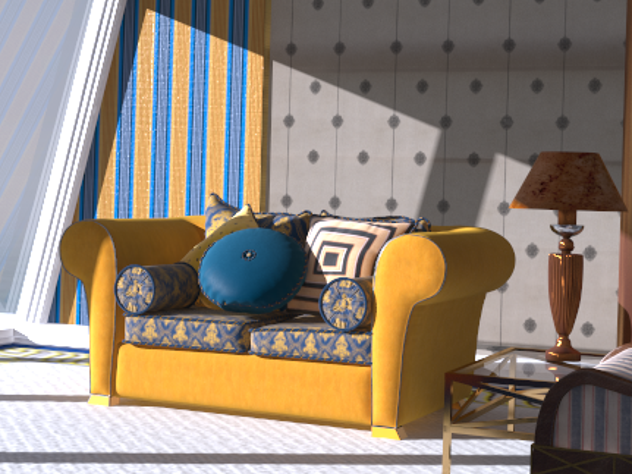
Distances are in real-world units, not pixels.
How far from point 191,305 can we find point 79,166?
2.51 meters

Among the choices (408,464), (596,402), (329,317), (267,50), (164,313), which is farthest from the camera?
(267,50)

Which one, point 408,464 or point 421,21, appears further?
point 421,21

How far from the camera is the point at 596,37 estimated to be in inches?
275

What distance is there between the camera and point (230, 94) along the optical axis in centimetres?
782

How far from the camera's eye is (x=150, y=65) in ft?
26.3

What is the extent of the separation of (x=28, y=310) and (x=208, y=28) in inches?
84.2

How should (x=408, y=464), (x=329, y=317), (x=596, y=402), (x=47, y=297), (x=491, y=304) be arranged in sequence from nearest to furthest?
(x=596, y=402), (x=408, y=464), (x=329, y=317), (x=491, y=304), (x=47, y=297)

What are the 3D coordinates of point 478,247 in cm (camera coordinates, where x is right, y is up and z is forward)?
(69, -4, 552)

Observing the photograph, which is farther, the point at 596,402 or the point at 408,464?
the point at 408,464

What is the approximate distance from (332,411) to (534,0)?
9.60ft

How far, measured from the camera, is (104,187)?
817cm

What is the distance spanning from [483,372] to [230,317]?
195 inches

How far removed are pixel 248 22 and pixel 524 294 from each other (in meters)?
2.30

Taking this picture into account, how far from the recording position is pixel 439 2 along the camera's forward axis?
7.33 m

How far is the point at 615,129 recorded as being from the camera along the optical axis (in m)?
6.96

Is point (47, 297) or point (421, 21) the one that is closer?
point (421, 21)

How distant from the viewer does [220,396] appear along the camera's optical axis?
5522 millimetres

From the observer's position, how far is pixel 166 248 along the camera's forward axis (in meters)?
6.09

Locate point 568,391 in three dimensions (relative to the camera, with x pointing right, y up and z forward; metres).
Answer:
(0.67, -0.41, 3.50)

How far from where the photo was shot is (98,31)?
26.4 ft

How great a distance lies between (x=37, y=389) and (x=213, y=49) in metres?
2.61

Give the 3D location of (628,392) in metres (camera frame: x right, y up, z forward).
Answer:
(0.82, -0.41, 3.43)
